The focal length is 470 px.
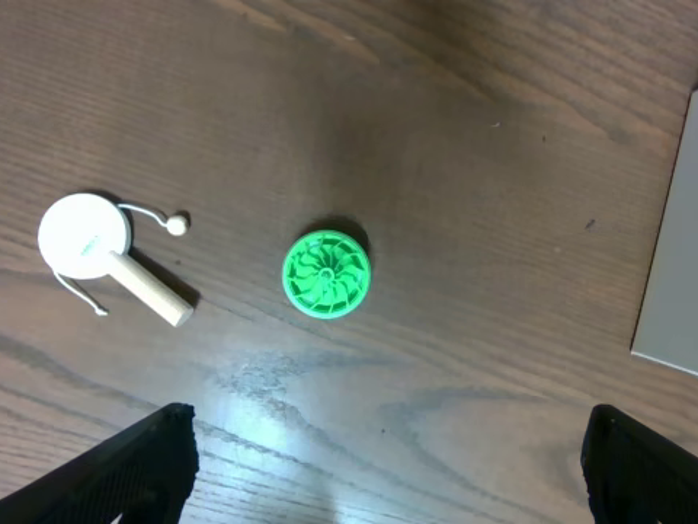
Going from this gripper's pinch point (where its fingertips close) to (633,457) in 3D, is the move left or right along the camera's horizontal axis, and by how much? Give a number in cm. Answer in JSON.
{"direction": "right", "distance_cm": 3.9}

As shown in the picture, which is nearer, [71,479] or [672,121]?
[71,479]

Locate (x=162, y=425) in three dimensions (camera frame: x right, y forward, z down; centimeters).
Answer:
(-3.4, 8.7, 3.0)

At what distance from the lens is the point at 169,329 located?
0.989ft

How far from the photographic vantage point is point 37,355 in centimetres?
29.9

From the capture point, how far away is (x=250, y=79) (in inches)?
11.81

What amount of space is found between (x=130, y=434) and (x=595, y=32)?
0.354 m

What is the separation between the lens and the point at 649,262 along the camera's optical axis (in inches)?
12.23

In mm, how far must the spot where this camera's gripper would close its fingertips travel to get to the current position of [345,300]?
186

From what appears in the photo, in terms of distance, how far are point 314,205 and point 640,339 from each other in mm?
235

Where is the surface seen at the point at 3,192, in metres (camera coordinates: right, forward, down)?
(-0.207, 0.297, -0.042)

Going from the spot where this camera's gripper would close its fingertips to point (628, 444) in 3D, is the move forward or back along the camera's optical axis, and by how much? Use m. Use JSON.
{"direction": "back", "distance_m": 0.022}

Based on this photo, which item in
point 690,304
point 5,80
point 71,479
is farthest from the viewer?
point 5,80

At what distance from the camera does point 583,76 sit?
1.005 feet

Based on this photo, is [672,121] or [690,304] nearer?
[690,304]

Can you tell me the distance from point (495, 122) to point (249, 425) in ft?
0.827

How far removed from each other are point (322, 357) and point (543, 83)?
232 mm

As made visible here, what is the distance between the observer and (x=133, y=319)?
0.986 ft

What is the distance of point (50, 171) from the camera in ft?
0.976

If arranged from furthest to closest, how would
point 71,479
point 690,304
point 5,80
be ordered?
point 5,80 → point 690,304 → point 71,479

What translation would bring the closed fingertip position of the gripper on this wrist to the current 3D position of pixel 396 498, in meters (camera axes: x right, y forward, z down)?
(0.026, 0.213, 0.122)

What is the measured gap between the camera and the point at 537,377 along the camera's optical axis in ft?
1.015

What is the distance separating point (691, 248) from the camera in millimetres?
277

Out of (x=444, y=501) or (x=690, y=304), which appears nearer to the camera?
(x=690, y=304)

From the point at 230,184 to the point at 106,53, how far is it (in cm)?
10.8

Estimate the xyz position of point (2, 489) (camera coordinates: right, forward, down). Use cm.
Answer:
(-21.1, 30.0, 13.9)

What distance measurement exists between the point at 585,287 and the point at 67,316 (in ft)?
1.091
